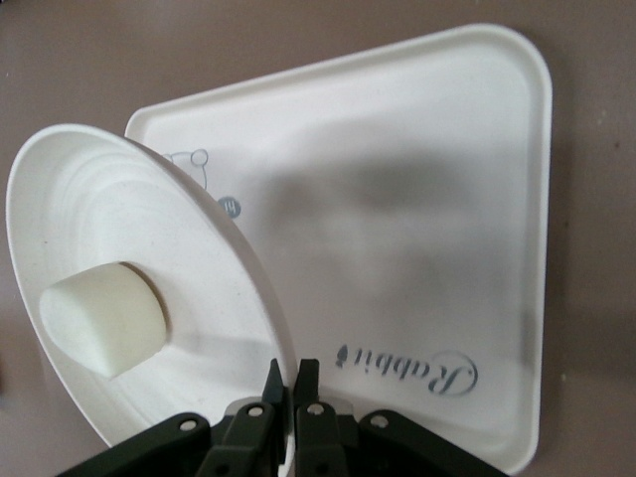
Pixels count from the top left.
Let me know the depth of the plate located at 188,239. In centimeters, please. Roughly is fine.
approx. 17 cm
So how far away from us is pixel 296,60 in this picture, in centimeters? Roughly is fine.
approx. 23 cm
I need to know which is nearer the camera, pixel 245,118 or the tray located at 416,198.
the tray located at 416,198
depth of the bun located at 100,319
In centimeters, please. Roughly is fine.
approx. 17 cm
